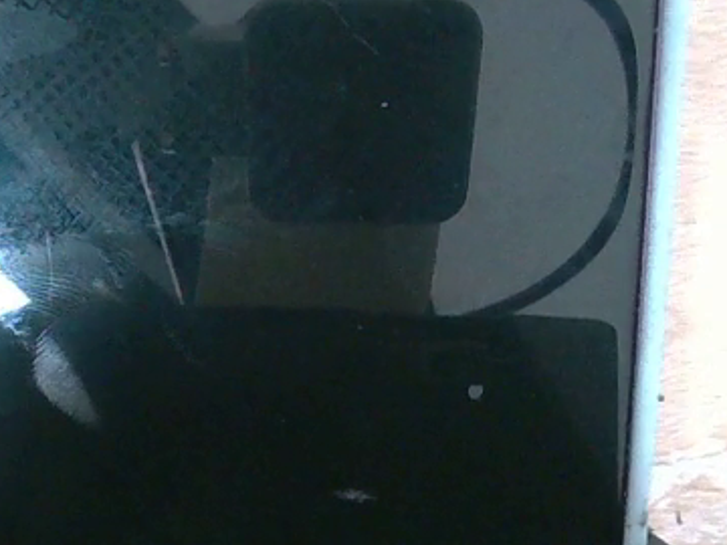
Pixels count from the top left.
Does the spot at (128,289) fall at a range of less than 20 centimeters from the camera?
yes
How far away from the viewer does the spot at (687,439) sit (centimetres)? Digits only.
9.5
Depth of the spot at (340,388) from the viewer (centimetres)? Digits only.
8.0
